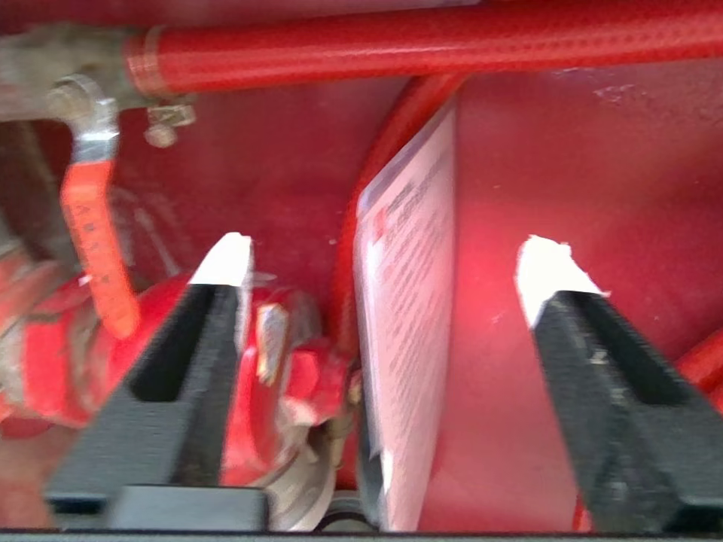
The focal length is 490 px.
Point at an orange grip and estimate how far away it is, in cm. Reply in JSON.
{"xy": [90, 174], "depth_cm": 18.2}
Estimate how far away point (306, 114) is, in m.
0.260
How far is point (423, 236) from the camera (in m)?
0.202
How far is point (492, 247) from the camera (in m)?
0.273
